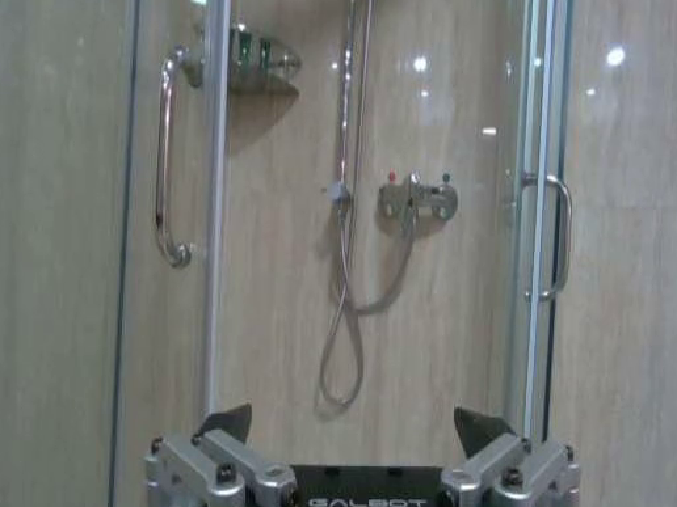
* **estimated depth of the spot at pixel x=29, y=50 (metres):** 0.637
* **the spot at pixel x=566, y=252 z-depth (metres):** 0.697
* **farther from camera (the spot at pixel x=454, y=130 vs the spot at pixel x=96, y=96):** spot at pixel x=454, y=130
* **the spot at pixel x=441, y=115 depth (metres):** 1.136
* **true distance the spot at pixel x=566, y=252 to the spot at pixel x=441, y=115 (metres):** 0.525
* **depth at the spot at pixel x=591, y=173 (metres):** 1.037
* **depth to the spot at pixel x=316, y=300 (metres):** 1.163
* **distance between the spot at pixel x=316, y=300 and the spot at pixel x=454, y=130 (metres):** 0.496
